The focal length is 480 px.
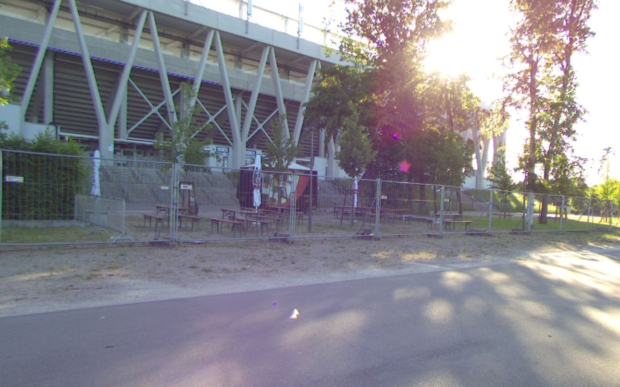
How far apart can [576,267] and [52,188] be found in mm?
15152

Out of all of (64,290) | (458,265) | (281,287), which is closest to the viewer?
(64,290)

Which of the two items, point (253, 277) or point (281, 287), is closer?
point (281, 287)

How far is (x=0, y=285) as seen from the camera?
653 centimetres

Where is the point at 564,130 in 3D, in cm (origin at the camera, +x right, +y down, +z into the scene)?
(1828, -430, 3352)

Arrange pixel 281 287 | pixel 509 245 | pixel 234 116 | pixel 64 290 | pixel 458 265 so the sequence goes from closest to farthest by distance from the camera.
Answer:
pixel 64 290, pixel 281 287, pixel 458 265, pixel 509 245, pixel 234 116

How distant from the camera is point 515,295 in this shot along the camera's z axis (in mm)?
7174

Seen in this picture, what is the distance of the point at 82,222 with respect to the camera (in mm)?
15808

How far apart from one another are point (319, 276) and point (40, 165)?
11.3 meters

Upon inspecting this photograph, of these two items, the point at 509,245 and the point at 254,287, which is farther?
the point at 509,245

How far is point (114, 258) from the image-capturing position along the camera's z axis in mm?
9412

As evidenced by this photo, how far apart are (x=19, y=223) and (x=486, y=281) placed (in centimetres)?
1346

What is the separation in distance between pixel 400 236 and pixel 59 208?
11.4 m

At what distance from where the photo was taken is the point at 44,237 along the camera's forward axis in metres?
11.9

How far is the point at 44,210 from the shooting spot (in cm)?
1527

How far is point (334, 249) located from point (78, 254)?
19.0 feet

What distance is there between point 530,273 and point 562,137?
24.9 m

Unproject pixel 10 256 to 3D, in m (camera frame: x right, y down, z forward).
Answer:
(-5.48, 1.13, 9.00)

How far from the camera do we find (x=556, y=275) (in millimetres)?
9489

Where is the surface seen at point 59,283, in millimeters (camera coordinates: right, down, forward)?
(-3498, 1215, 6808)

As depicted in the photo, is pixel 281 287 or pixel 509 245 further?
pixel 509 245

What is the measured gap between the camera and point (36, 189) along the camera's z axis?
49.3 ft

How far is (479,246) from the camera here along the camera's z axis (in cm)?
1465
